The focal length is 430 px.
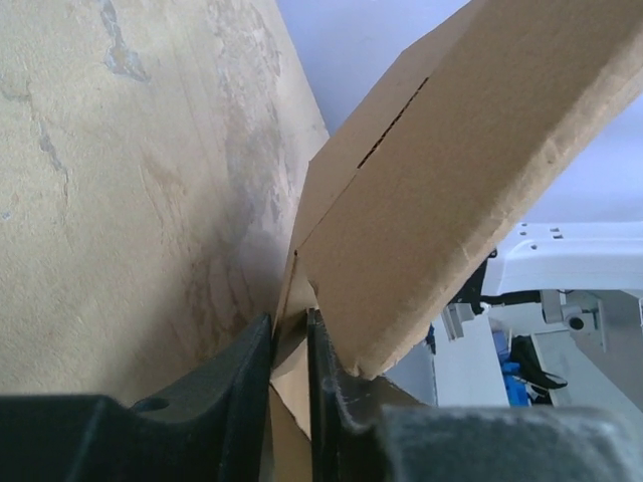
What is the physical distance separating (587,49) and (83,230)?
0.589ft

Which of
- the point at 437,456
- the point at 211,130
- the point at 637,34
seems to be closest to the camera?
the point at 437,456

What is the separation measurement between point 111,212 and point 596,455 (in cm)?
20.1

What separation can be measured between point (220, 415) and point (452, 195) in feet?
0.210

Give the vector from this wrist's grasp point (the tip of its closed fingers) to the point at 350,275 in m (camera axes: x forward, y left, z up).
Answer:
(-0.036, -0.016, 0.017)

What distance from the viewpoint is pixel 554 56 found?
9.0 centimetres

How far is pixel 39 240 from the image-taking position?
157 mm

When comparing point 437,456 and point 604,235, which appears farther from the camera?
point 604,235

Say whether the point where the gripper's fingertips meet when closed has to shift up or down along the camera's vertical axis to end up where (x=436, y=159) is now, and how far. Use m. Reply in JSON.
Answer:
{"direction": "up", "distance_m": 0.046}

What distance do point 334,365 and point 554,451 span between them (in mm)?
66

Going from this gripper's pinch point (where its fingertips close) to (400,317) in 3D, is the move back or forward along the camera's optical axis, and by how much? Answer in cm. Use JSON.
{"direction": "back", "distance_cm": 6.0}

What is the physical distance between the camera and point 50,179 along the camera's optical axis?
0.552ft

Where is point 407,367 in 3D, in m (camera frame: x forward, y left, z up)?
(0.707, -0.141, -0.207)

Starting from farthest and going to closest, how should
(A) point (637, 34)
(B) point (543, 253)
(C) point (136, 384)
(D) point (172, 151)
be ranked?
(B) point (543, 253) > (D) point (172, 151) > (C) point (136, 384) > (A) point (637, 34)

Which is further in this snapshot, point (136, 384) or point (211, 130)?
point (211, 130)

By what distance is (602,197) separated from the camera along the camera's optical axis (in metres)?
0.688

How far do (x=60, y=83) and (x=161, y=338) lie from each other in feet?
0.400

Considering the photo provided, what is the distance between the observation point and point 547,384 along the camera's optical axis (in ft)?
9.670

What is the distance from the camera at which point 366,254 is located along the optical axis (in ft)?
0.363

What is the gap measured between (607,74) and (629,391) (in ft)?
2.563

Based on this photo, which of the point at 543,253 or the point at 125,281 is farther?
the point at 543,253

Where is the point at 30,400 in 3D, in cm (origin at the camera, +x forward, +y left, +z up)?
(3.3, 2.3, -1.2)

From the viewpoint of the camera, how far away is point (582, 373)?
9.599 ft

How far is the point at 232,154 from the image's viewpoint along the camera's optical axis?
321 millimetres

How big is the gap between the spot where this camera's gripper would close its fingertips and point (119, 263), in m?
0.093

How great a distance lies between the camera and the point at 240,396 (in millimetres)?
76

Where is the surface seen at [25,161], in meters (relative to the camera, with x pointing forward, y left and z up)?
(0.159, 0.111, 0.030)
